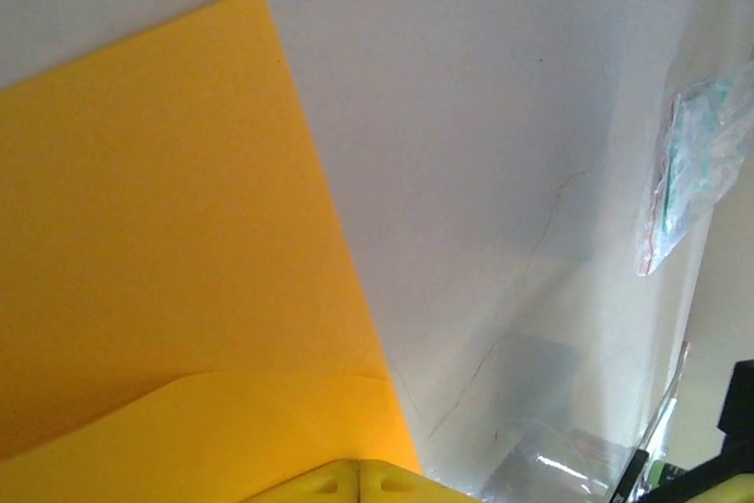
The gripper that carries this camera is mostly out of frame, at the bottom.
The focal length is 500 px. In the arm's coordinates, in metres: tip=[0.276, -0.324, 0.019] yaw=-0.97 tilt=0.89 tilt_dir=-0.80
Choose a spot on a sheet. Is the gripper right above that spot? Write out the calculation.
Sheet: at (136, 290)
Going straight down, the gripper lands at: (344, 478)
Error right in the image ≈ -0.036 m
Error up in the image ≈ 0.047 m
Image right, in the arm's axes = (cos(yaw), sin(yaw)) = (cos(-0.97), sin(-0.97)) = (0.565, -0.825)
Image up, in the arm's axes = (-sin(yaw), cos(yaw)) = (0.825, 0.565)
Move = error right · image right + error up · image up = -0.036 · (0.565, -0.825) + 0.047 · (0.825, 0.565) = (0.018, 0.056) m
Target = tip + move = (0.276, -0.324) + (0.018, 0.056) = (0.294, -0.268) m
Length of the move = √(0.018² + 0.056²) = 0.059 m
Lined up (within 0.02 m)? 0.059 ≥ 0.02, so no
